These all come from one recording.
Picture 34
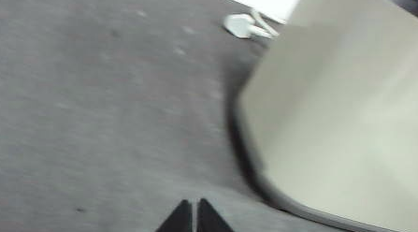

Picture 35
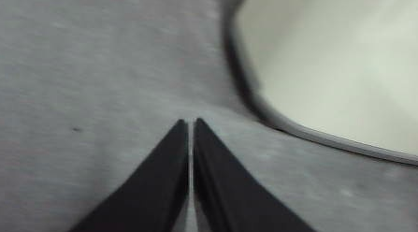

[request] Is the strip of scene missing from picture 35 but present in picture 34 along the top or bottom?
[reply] top
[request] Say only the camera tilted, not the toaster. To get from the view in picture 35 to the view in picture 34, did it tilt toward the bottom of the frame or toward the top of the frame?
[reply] toward the top of the frame
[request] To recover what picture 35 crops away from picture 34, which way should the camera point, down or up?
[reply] up
